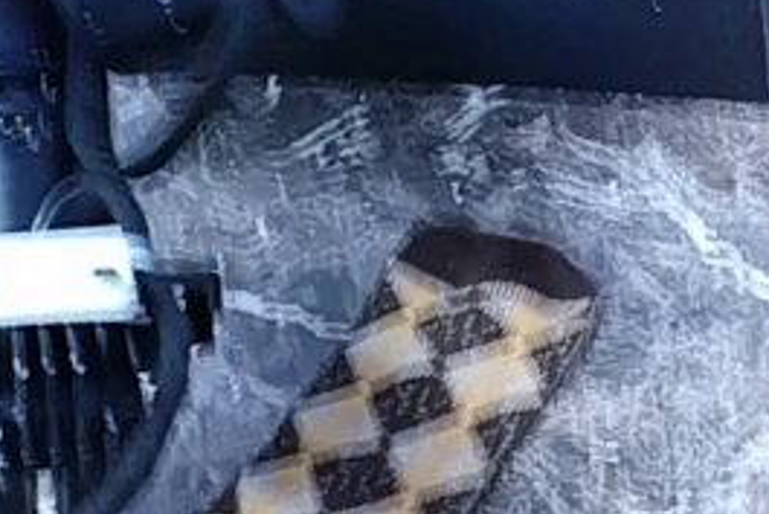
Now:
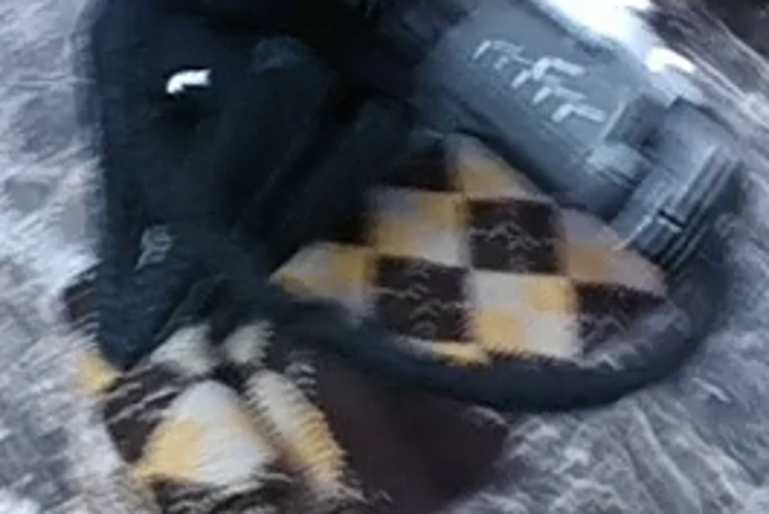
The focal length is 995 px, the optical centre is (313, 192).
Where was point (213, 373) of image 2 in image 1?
moved
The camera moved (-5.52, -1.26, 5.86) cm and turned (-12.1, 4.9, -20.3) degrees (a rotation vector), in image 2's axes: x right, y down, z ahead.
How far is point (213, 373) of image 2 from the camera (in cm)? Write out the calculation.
Match in image 1: it moved, so can't triangulate
Depth ≈ 20.2 cm
